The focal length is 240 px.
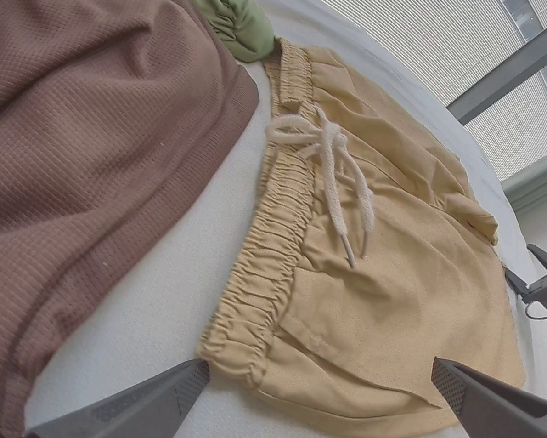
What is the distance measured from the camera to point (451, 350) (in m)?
0.150

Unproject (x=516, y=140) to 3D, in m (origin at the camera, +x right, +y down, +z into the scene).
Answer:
(1.554, -0.583, 1.036)

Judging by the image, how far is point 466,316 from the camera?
18.7cm

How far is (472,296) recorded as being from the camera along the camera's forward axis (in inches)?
8.55

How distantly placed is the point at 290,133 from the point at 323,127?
0.080ft

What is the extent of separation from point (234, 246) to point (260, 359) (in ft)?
0.194

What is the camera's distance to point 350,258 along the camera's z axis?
0.133 m

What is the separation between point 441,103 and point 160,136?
4.441 feet

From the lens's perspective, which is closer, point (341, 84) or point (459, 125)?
point (341, 84)

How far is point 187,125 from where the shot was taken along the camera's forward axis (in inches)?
5.23

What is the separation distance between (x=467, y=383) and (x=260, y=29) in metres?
0.307

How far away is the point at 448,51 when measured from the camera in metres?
0.897

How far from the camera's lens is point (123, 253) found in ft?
0.287

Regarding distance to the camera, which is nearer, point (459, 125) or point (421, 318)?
point (421, 318)

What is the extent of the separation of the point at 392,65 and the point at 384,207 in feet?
2.307

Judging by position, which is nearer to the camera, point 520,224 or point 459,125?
point 459,125

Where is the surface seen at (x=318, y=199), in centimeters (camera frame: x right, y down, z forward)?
(2.8, -1.2, 14.8)

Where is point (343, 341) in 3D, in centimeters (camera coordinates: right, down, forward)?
(3.6, 6.5, 11.2)

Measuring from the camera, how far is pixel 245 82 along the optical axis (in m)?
0.186

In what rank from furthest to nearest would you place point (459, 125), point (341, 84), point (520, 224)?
1. point (520, 224)
2. point (459, 125)
3. point (341, 84)

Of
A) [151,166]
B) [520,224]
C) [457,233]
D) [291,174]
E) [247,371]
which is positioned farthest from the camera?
[520,224]

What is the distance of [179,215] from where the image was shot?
0.114m

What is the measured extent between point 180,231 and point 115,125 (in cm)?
5.9
